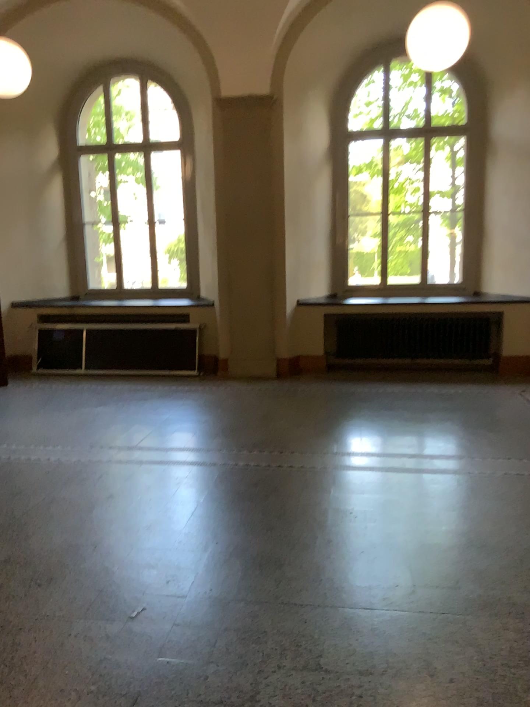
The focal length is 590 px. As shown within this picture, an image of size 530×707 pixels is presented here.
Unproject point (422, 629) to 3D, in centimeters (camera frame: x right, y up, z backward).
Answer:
(62, -111, -230)

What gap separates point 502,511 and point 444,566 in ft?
2.50

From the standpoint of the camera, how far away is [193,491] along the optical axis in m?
3.71

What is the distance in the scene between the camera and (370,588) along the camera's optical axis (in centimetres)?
259

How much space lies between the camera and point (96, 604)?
8.25 ft

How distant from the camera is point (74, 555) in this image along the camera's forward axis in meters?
2.93

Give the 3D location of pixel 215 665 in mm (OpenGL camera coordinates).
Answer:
(-177, -1166, -2141)

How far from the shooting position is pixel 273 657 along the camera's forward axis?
2178 millimetres

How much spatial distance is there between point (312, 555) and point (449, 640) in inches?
32.1

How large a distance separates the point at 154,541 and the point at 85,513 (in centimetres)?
58

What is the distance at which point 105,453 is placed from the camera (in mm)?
4441

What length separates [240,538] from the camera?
10.1 feet

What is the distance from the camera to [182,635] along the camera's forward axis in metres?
2.31

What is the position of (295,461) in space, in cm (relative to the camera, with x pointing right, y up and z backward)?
(23, -83, -423)

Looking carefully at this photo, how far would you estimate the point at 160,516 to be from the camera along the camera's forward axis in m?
3.36
